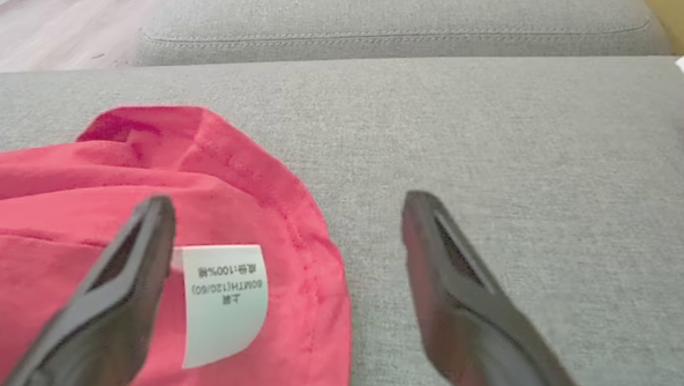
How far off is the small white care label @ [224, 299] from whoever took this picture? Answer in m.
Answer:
0.157 m
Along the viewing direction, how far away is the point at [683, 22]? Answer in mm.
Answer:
579 mm
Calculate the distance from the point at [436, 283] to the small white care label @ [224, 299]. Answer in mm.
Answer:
85 mm
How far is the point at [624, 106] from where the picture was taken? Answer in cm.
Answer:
32.3 cm
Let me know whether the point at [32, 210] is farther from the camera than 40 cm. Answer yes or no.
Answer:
no
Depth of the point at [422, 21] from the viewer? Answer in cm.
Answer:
54.7 cm
